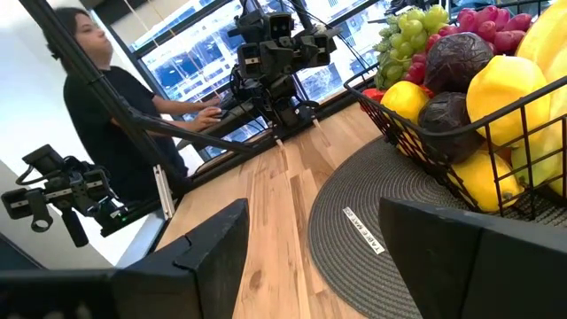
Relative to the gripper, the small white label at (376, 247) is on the right.
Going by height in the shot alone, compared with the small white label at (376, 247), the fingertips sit higher.
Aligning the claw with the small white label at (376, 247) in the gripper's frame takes 3.3 in right and 5.6 in down.
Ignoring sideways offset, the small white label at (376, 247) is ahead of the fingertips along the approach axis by 6.4 in.
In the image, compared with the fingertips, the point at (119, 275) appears lower.
